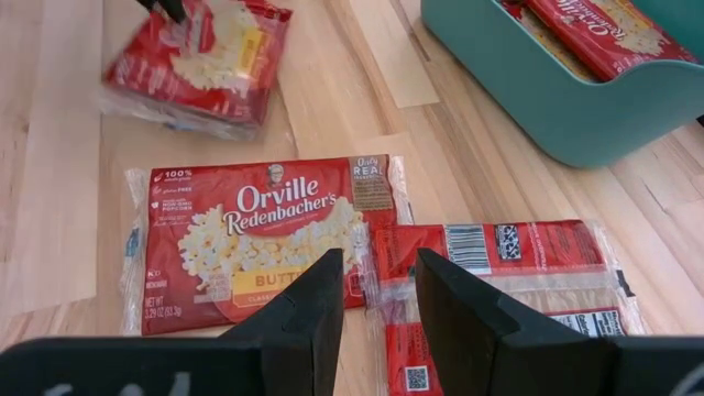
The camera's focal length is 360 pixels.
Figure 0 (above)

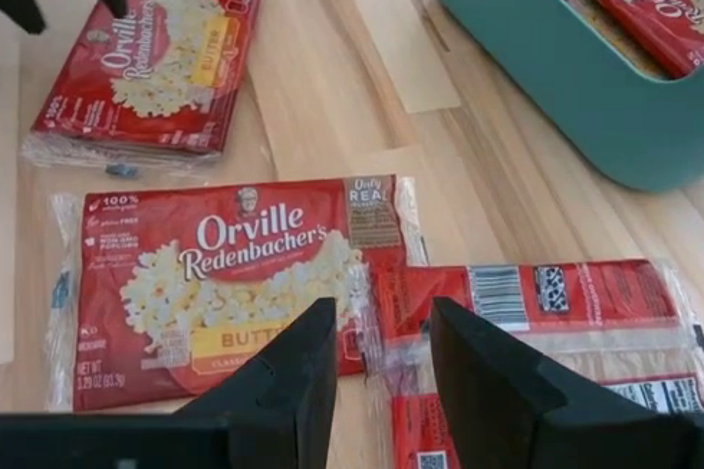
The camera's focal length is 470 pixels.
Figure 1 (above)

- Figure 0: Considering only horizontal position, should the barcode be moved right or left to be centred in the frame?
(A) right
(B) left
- B
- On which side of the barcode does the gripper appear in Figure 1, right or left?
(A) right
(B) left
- B
